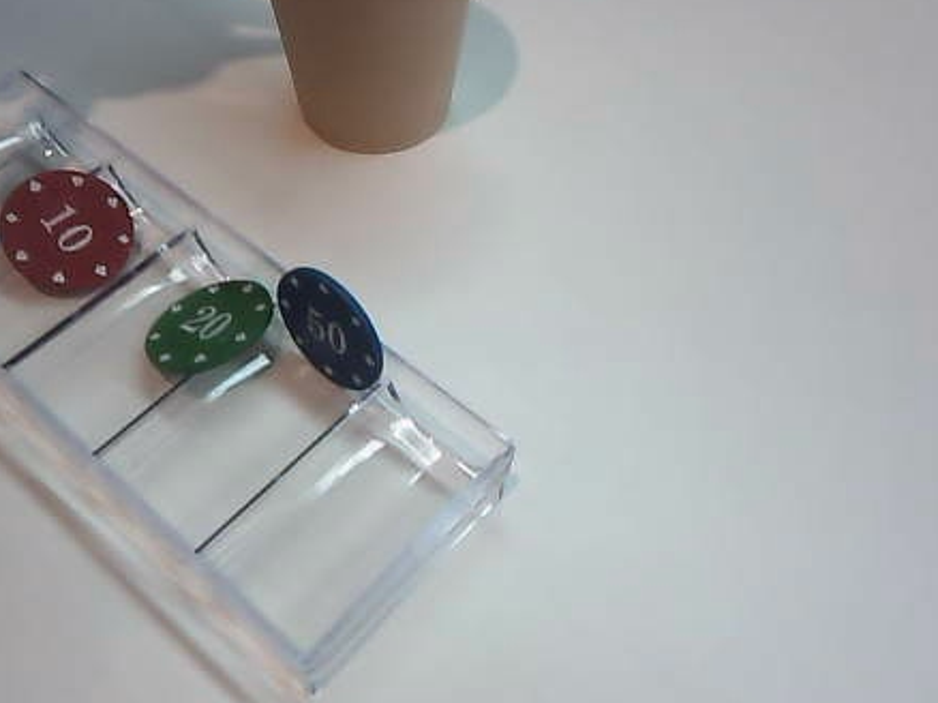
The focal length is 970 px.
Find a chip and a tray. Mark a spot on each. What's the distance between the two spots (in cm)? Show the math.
Chip: pixel (330, 326), depth ≈ 26.0 cm
Tray: pixel (273, 502), depth ≈ 26.1 cm
Difference across the image ≈ 5.0 cm
Depth difference = 26.1 - 26.0 = 0.1 cm
Distance = √(difference across the image² + depth difference²) = √(5.0² + 0.1²) = 5.0 cm
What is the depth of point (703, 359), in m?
0.28
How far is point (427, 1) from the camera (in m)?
0.28
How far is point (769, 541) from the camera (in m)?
0.25
